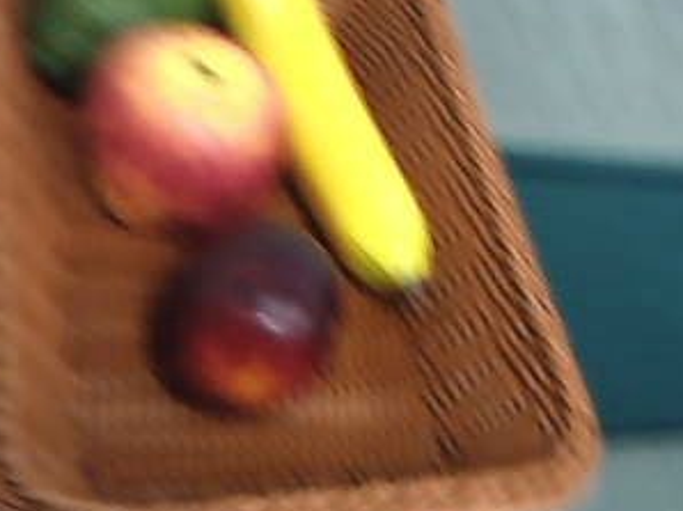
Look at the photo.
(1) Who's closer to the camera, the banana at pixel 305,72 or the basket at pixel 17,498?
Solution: The basket
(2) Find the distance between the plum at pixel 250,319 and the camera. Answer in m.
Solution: About 0.325 m
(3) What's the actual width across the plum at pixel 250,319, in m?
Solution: About 0.064 m
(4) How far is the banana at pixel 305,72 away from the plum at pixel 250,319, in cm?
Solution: About 13.1 cm
